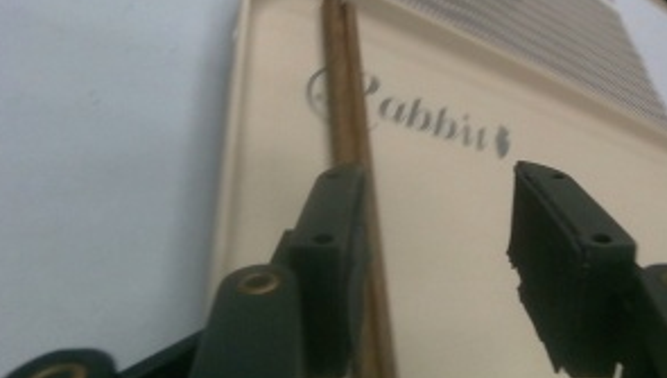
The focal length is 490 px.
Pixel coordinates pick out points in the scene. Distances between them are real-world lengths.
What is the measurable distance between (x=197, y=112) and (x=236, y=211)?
0.112 ft

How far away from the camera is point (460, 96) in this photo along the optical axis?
217mm

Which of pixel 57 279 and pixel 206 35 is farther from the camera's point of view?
pixel 206 35

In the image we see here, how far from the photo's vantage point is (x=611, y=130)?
28.0cm

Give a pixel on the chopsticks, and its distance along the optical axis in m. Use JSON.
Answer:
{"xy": [347, 105], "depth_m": 0.173}

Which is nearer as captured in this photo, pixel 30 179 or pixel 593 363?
pixel 593 363

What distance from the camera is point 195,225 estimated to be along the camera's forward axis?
0.439 ft

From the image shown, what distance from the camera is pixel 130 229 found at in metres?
0.126

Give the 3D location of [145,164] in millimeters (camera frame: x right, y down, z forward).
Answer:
(-49, -7, 135)

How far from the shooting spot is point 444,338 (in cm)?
15.3

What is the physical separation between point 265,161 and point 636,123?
9.86 inches

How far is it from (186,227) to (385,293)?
0.194 feet

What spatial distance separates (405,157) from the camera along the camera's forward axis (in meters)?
0.181

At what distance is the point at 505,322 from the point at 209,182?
110 mm

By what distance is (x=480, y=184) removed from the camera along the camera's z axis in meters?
0.195

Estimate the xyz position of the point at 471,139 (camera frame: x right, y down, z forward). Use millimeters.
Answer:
(59, -21, 206)

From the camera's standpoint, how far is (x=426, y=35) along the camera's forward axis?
219 millimetres

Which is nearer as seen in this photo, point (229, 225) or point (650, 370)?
point (650, 370)
